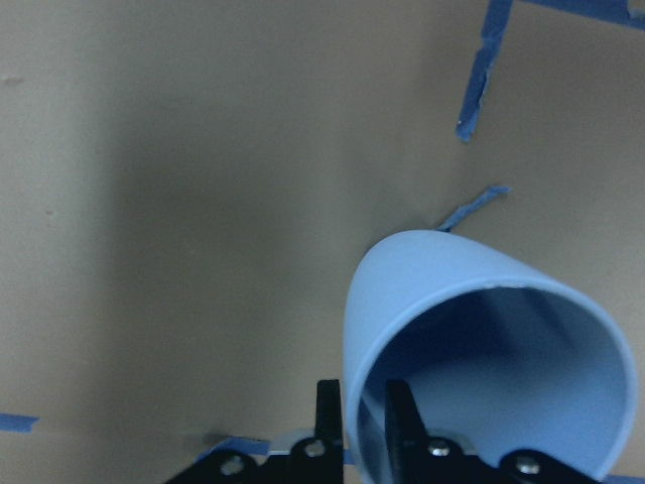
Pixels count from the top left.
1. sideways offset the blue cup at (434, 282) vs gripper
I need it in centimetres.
Right 2.0 centimetres.
